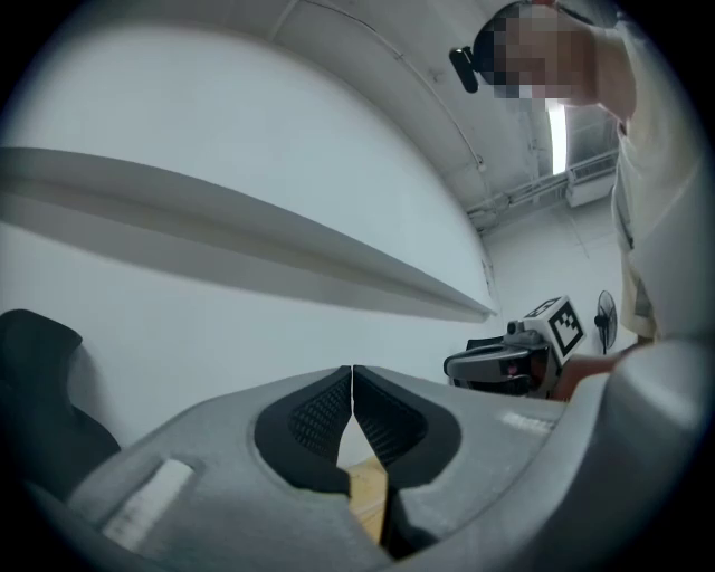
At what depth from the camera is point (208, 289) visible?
1.106 ft

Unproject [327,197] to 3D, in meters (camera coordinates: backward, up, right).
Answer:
(-0.448, 0.248, -0.084)

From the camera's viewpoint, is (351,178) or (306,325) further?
(351,178)

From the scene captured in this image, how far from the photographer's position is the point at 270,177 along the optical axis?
34.1 centimetres

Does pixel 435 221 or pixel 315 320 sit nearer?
pixel 315 320

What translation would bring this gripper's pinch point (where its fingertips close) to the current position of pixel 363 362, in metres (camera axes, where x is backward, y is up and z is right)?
(-0.479, -0.240, 0.016)

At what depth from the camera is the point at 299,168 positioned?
408mm

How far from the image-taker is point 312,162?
17.57 inches

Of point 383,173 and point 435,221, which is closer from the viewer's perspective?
point 383,173

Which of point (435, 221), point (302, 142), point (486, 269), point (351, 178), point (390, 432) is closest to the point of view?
point (390, 432)

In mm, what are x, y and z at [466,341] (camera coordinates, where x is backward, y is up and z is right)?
(-1402, -555, 1045)

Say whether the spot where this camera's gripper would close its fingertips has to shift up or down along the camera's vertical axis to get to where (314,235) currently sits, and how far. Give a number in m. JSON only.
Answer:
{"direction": "up", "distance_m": 0.188}

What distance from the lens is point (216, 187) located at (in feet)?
0.843

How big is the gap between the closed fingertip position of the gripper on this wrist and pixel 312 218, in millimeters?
371

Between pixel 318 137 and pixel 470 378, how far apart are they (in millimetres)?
786

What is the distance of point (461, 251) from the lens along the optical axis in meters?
1.400

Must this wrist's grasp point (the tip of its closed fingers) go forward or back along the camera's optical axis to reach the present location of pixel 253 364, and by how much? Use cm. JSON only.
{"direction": "forward", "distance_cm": 25.5}

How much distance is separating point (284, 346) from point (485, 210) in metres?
3.640

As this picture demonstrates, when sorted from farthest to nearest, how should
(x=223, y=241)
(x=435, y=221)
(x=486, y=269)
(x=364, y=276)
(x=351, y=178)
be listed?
(x=486, y=269), (x=435, y=221), (x=364, y=276), (x=351, y=178), (x=223, y=241)

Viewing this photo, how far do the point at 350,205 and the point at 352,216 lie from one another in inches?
1.67

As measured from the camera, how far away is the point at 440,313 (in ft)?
3.705

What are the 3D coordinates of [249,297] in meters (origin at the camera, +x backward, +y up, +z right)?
(-0.402, -0.038, -0.285)

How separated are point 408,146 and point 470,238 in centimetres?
151.3

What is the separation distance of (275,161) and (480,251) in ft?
10.552

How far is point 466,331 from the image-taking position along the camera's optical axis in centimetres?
145.2

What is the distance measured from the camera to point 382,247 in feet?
1.812

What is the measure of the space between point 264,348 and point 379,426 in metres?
0.423
